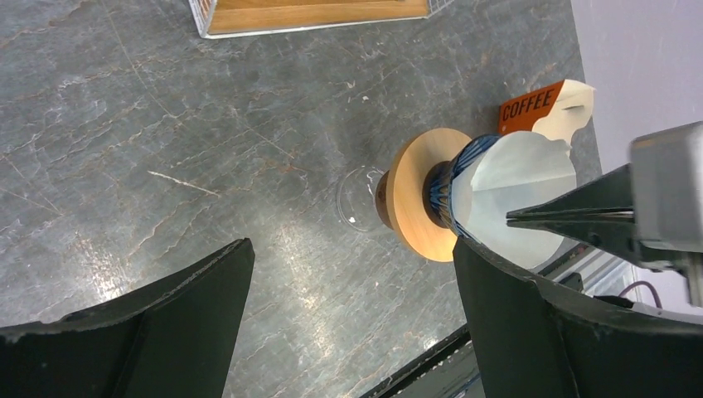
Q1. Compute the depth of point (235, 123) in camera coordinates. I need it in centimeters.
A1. 37.3 cm

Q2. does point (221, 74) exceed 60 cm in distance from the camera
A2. no

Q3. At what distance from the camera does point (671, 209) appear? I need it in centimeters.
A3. 11.9 cm

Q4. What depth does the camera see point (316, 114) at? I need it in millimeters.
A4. 417 mm

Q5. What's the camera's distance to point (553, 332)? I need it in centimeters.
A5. 7.5 cm

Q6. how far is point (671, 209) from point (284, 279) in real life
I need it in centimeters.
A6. 34.7 cm

